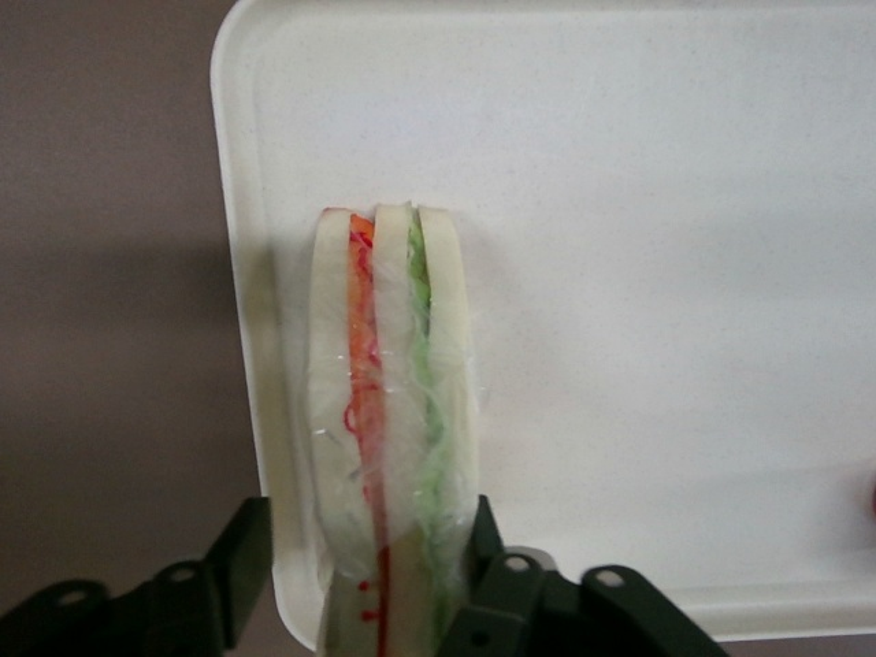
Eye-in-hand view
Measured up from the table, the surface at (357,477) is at 0.085 meters.
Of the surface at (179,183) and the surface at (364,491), the surface at (364,491) is higher.
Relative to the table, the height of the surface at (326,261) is 0.050 meters.
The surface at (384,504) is 0.089 meters above the table.
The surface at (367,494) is 0.087 meters above the table.
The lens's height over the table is 0.203 meters.
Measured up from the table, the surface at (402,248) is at 0.049 meters.
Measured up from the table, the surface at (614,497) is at 0.000 meters.
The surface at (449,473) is 0.086 meters above the table.
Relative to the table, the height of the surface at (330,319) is 0.064 meters.
